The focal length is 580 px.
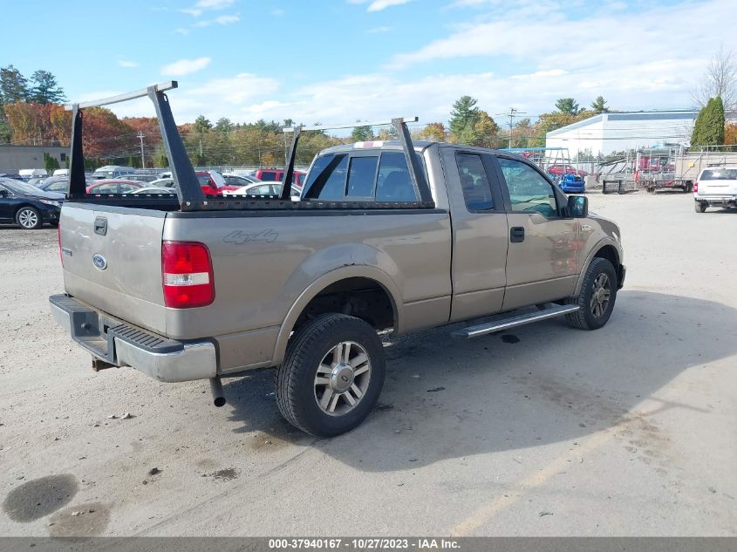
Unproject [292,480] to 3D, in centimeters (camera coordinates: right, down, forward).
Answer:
(-45, 121, 345)

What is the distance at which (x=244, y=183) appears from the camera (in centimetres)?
2386

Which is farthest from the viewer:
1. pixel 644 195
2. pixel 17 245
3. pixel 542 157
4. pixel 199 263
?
pixel 542 157

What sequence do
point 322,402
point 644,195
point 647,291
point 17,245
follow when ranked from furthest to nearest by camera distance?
point 644,195
point 17,245
point 647,291
point 322,402

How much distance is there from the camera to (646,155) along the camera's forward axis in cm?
4350

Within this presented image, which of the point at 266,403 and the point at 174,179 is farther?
the point at 266,403

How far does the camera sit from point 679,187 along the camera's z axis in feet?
114

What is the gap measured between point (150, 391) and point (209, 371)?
1.66 meters

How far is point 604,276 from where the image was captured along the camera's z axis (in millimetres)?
6477

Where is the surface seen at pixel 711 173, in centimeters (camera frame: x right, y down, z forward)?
(1281, -385, 2184)

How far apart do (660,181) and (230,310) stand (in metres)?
37.1

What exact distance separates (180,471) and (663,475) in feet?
9.59

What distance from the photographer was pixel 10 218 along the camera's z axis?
52.9 feet

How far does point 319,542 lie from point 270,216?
5.93ft

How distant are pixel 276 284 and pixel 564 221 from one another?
11.3ft

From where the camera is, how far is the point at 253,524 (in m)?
3.03

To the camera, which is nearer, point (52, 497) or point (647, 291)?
point (52, 497)

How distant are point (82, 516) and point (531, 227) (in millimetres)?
4167

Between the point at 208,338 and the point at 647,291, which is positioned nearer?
the point at 208,338

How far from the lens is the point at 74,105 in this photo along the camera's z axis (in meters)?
4.58

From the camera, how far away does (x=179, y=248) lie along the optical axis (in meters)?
3.16

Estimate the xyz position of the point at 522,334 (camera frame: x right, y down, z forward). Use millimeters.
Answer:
(1684, 641, 6410)

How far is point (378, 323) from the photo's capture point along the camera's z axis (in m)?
4.65
